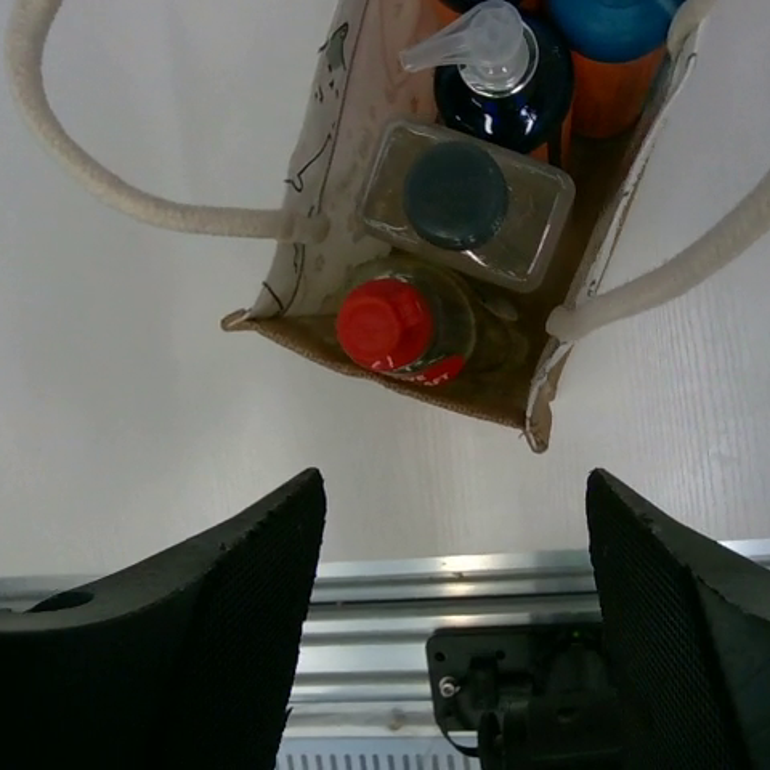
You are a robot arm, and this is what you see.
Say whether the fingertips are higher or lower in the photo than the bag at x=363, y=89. lower
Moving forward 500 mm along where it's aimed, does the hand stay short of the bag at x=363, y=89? no
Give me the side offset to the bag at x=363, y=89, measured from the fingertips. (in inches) left by 1.6
